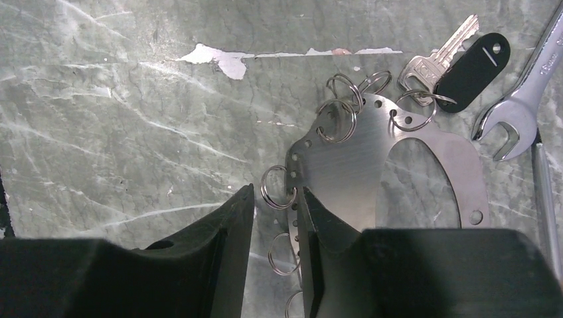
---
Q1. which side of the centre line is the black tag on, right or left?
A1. right

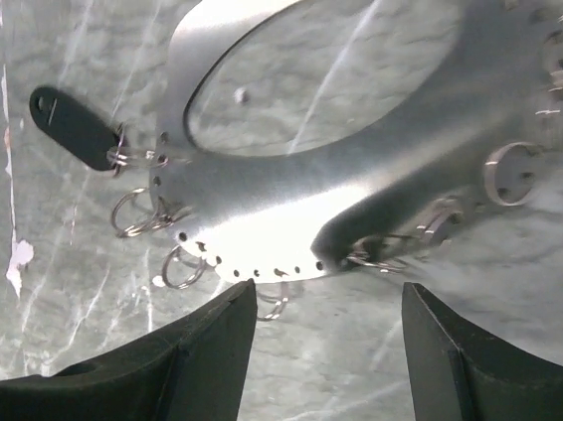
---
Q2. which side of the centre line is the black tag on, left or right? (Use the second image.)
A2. left

